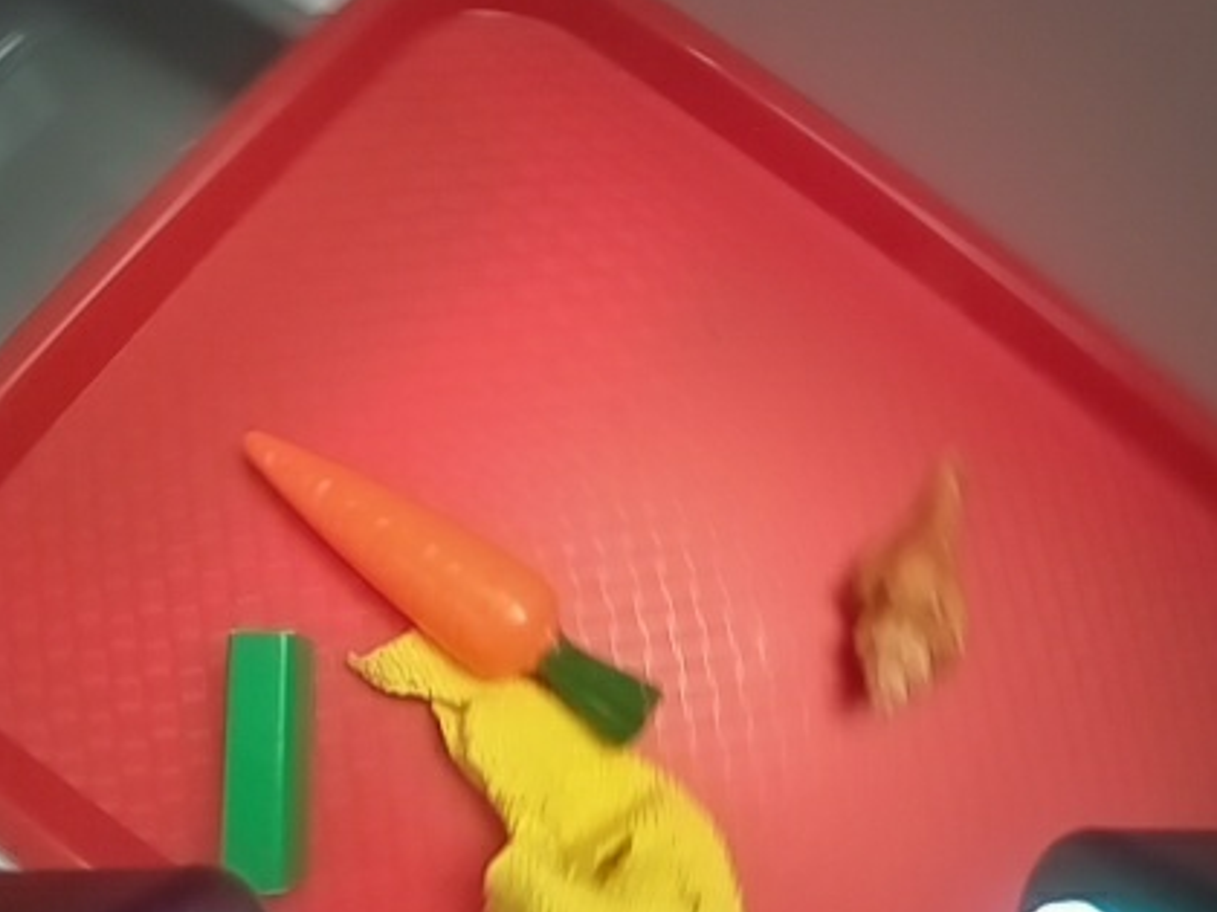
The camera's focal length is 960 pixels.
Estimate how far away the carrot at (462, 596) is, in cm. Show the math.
True size ≈ 12.5 cm
Opposite edges: (262, 476), (650, 709)
Size in pixels = √((650 − 262)² + (709 − 476)²) = 453 px
Distance = focal length × true size ÷ size in pixels = 960 × 12.5 ÷ 453 = 26.5 cm
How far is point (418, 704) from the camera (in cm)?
26.4
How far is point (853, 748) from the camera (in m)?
0.28
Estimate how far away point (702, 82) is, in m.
0.31
